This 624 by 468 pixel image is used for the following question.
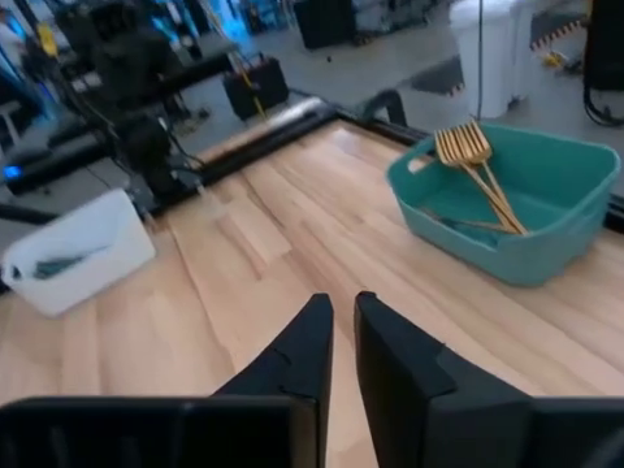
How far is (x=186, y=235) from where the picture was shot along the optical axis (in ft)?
2.208

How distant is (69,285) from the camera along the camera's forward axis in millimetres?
600

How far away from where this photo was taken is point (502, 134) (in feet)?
1.564

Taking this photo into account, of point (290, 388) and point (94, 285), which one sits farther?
point (94, 285)

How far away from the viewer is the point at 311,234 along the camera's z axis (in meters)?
0.570

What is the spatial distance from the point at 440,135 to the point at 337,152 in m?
0.260

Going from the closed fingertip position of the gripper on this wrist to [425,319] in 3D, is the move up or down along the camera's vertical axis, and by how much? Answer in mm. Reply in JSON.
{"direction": "down", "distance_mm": 62}

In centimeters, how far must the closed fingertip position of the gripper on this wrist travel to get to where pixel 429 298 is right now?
33.5

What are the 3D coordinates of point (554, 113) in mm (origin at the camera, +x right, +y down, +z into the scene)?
(1235, -613, 2154)

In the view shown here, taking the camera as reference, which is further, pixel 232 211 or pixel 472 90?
pixel 472 90

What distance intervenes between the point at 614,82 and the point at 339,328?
228.1 centimetres

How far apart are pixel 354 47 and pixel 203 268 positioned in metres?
4.112

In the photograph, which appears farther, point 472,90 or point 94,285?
point 472,90

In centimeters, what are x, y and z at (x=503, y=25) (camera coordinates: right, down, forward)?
(94.5, -102.9, 208.3)

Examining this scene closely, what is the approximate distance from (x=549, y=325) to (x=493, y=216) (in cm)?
15.6

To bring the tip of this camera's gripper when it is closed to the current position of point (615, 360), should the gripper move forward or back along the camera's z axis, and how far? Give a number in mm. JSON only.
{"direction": "forward", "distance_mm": 211}

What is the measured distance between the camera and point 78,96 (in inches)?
20.12

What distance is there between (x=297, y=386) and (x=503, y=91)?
261.0 cm

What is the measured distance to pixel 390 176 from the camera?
1.611 feet

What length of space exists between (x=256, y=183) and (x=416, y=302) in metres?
0.412

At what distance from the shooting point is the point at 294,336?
0.260 ft

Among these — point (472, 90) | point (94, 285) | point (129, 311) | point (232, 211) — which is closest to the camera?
point (129, 311)

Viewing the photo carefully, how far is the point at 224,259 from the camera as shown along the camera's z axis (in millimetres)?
587

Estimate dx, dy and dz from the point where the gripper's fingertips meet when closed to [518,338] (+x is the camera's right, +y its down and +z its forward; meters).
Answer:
(0.167, 0.070, 0.251)

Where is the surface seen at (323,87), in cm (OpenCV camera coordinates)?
(9.0, -120.6, 349.0)

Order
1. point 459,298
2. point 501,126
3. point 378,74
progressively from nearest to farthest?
1. point 459,298
2. point 501,126
3. point 378,74

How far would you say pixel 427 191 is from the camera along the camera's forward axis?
20.87 inches
